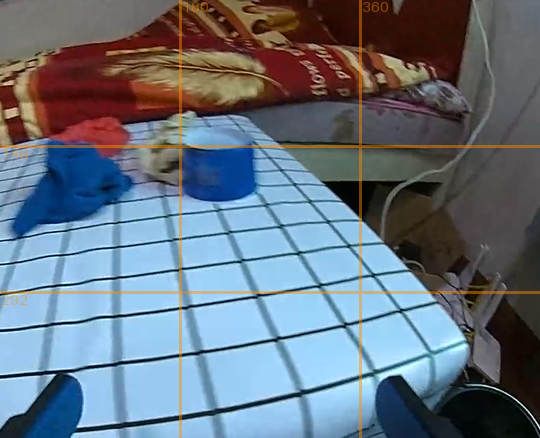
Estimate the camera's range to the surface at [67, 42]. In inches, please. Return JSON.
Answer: {"value_in": 61.4}
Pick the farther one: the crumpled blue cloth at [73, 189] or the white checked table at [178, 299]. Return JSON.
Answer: {"value": "crumpled blue cloth"}
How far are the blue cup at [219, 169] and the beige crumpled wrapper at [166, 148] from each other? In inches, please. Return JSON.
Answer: {"value_in": 3.3}
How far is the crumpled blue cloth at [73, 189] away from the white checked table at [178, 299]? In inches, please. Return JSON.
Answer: {"value_in": 6.2}
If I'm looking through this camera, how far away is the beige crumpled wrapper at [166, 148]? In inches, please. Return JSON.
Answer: {"value_in": 14.3}
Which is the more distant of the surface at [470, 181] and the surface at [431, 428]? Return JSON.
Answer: {"value": "surface at [470, 181]"}
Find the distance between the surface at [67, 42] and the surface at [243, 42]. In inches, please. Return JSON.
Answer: {"value_in": 46.1}
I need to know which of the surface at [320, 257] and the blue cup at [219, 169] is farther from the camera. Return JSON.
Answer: {"value": "blue cup at [219, 169]"}
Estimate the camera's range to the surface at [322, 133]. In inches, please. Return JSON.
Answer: {"value_in": 30.3}
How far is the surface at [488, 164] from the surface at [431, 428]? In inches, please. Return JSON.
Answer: {"value_in": 41.3}
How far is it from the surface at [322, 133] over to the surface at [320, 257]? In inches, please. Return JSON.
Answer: {"value_in": 21.6}
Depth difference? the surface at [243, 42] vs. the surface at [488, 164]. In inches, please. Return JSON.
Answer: {"value_in": 7.4}
